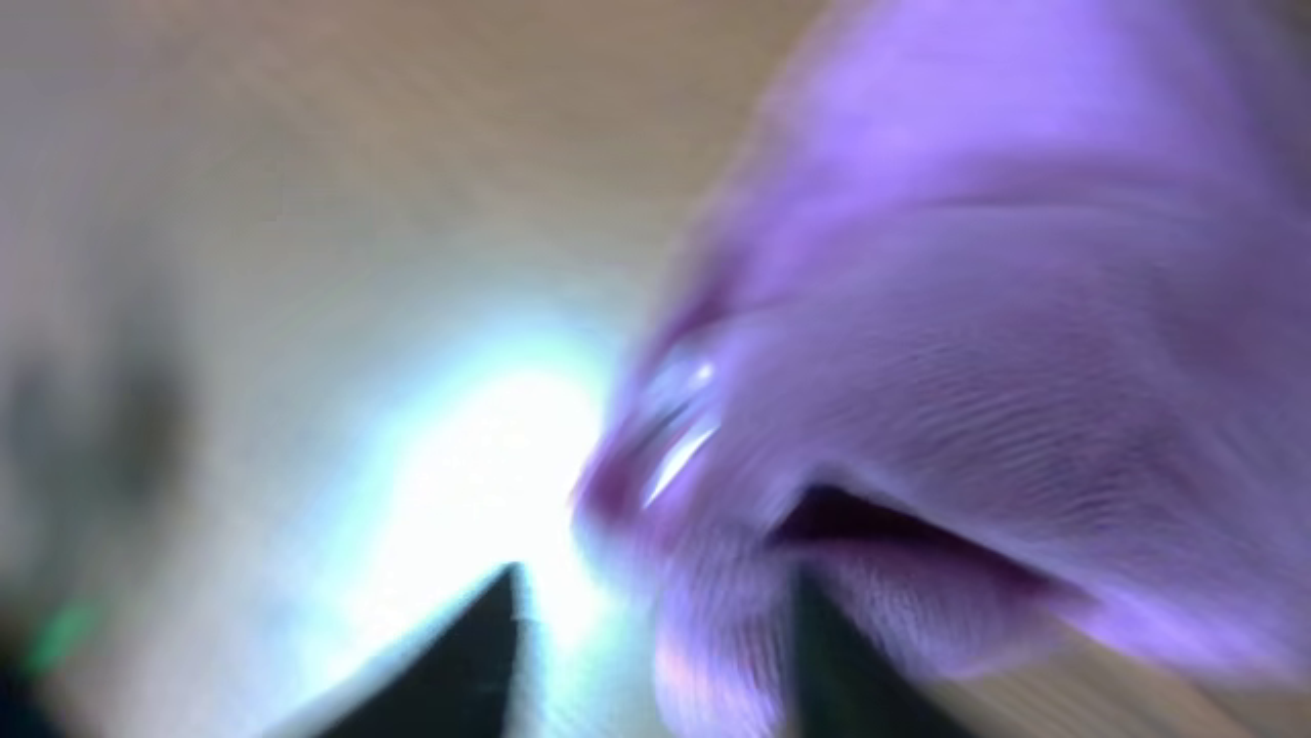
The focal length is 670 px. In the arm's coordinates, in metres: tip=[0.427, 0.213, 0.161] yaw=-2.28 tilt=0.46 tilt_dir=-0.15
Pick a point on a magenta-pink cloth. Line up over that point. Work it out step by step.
Magenta-pink cloth: pixel (980, 331)
Going straight down, the gripper lands at: (745, 462)
Error right in the picture ≈ 0.068 m
Error up in the picture ≈ 0.042 m
Picture right, in the arm's axes = (cos(yaw), sin(yaw)) = (cos(-2.28), sin(-2.28)) = (-0.651, -0.759)
Picture up, in the arm's axes = (-sin(yaw), cos(yaw)) = (0.759, -0.651)
Move = error right × picture right + error up × picture up = 0.068 × (-0.651, -0.759) + 0.042 × (0.759, -0.651) = (-0.012, -0.079) m
Goal = tip + move = (0.427, 0.213) + (-0.012, -0.079) = (0.415, 0.134) m
Distance to move = √((-0.012)² + (-0.079)²) = 0.080 m
Already lined up (within 0.02 m)? 0.080 ≥ 0.02, so no
